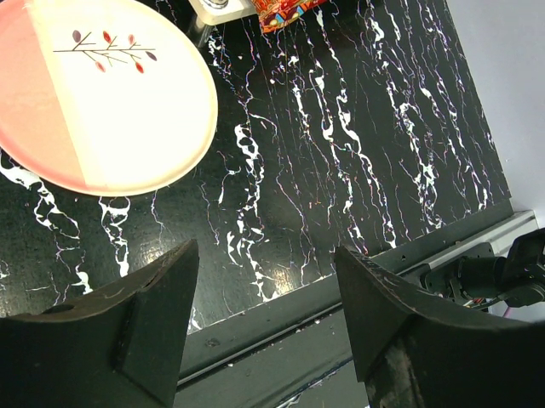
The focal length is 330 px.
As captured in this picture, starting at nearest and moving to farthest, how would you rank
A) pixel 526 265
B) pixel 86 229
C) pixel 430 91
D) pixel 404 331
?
1. pixel 404 331
2. pixel 86 229
3. pixel 526 265
4. pixel 430 91

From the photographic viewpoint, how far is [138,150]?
0.318 meters

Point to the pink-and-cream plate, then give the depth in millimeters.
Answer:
(111, 93), 315 millimeters

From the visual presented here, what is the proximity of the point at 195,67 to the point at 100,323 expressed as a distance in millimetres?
350

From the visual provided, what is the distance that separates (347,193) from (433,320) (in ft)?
1.288

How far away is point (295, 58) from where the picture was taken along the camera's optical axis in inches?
17.69

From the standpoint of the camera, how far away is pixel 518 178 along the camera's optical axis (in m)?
0.700

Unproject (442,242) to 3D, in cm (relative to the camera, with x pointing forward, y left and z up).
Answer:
(54.4, -27.8, -5.9)

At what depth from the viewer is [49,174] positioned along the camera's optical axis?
27.3 centimetres

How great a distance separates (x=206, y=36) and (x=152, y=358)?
1.207 ft

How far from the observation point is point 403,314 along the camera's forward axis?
0.258 ft

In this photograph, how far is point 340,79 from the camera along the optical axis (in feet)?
1.593

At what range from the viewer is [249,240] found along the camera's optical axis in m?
0.365

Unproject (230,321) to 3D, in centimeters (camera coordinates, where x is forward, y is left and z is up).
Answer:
(34.3, 4.5, -11.9)

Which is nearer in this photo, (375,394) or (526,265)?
(375,394)

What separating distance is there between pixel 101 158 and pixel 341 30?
0.406 meters

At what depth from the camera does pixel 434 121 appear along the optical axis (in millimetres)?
586

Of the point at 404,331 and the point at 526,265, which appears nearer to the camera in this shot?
the point at 404,331
